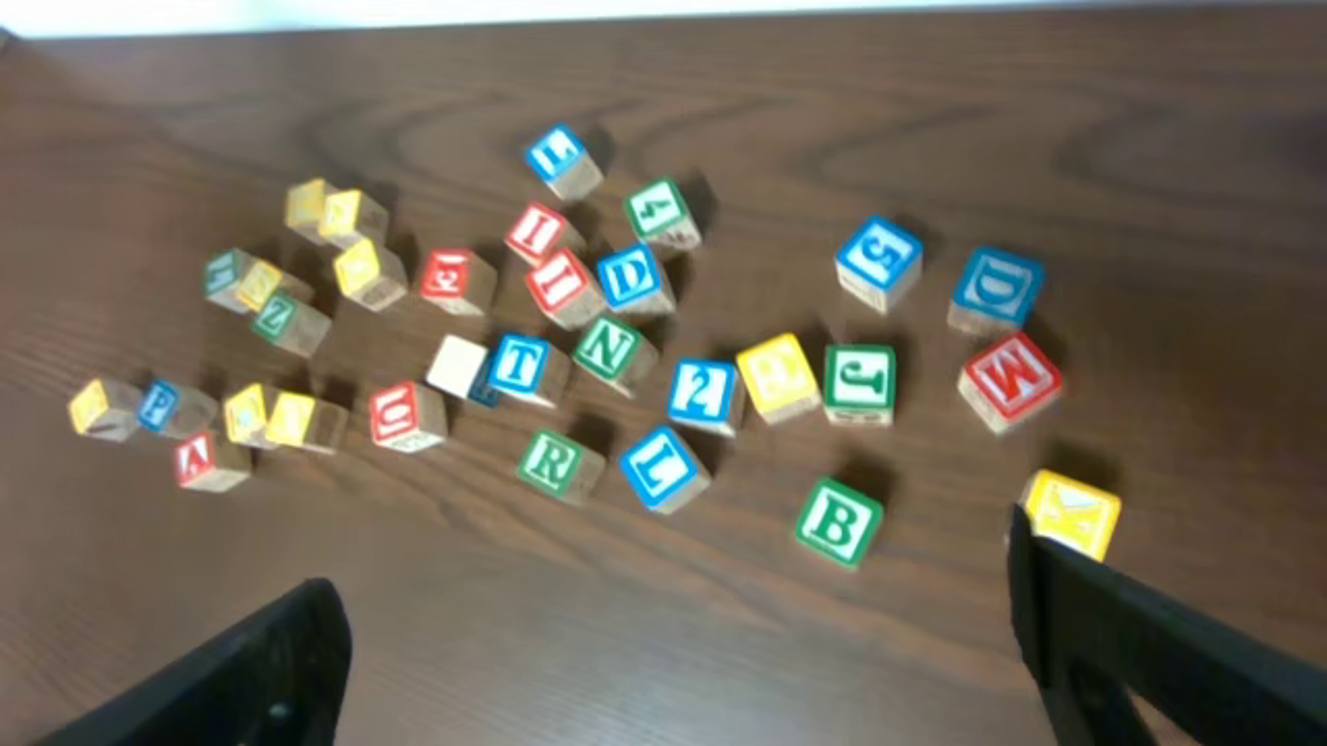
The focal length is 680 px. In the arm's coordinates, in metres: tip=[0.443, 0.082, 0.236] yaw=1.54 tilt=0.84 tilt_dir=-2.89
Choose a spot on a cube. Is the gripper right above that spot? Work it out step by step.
Cube: at (560, 467)
Going straight down, the gripper lands at: (816, 627)
Offset right in the picture ≈ -0.118 m
Offset up in the picture ≈ 0.075 m
Picture right, in the arm's axes = (cos(yaw), sin(yaw)) = (cos(1.54), sin(1.54)) = (0.031, 1.000)
Picture up, in the arm's axes = (-sin(yaw), cos(yaw)) = (-1.000, 0.031)
Move = offset right · picture right + offset up · picture up = -0.118 · (0.031, 1.000) + 0.075 · (-1.000, 0.031) = (-0.079, -0.116) m
Target = tip + move = (0.443, 0.082) + (-0.079, -0.116) = (0.364, -0.034) m
Length of the move = √((-0.079)² + (-0.116)²) = 0.140 m
Lined up (within 0.02 m)? 0.140 ≥ 0.02, so no
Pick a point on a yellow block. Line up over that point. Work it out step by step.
Yellow block: at (1070, 508)
Going straight down, the gripper lands at: (816, 627)
Offset right in the picture ≈ 0.106 m
Offset up in the picture ≈ 0.043 m
Picture right, in the arm's axes = (cos(yaw), sin(yaw)) = (cos(1.54), sin(1.54)) = (0.031, 1.000)
Picture up, in the arm's axes = (-sin(yaw), cos(yaw)) = (-1.000, 0.031)
Move = offset right · picture right + offset up · picture up = 0.106 · (0.031, 1.000) + 0.043 · (-1.000, 0.031) = (-0.040, 0.107) m
Target = tip + move = (0.443, 0.082) + (-0.040, 0.107) = (0.403, 0.189) m
Length of the move = √((-0.040)² + 0.107²) = 0.114 m
Lined up before the move (within 0.02 m)? 0.114 ≥ 0.02, so no
